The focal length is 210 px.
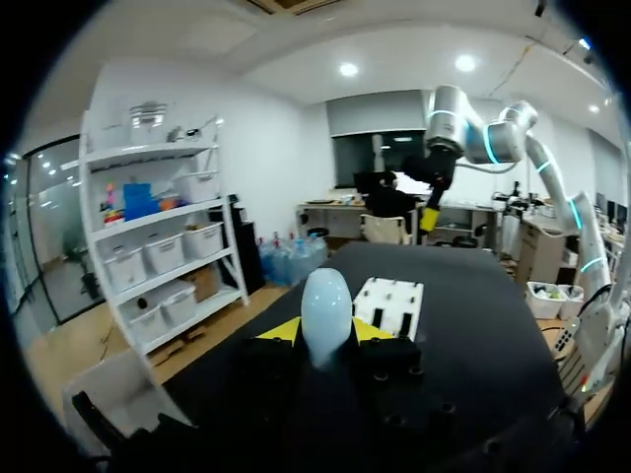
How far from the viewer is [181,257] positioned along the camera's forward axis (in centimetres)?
123.3

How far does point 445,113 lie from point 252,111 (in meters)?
2.474

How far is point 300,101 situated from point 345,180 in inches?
60.72

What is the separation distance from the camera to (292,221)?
9.537ft

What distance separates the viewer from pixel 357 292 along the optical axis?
1.759ft

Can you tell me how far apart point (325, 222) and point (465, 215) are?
2.117 metres

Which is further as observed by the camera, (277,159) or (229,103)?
(277,159)

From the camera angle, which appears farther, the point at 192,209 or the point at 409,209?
the point at 409,209

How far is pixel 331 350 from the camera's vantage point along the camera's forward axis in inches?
3.21

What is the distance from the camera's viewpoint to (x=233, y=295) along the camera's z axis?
1.694 metres

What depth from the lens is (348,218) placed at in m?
3.106

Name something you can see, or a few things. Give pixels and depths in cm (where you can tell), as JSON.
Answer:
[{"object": "board", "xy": [389, 304], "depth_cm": 45.6}, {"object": "case", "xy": [325, 314]}]

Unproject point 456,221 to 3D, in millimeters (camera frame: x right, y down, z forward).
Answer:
(1756, -261, 2363)

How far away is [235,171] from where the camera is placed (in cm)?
203.2

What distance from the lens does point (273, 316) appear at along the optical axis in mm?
450

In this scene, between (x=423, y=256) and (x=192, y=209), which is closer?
(x=423, y=256)

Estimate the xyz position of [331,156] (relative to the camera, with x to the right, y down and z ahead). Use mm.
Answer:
(108, -1403, 3246)

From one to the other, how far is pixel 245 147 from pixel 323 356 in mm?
2489
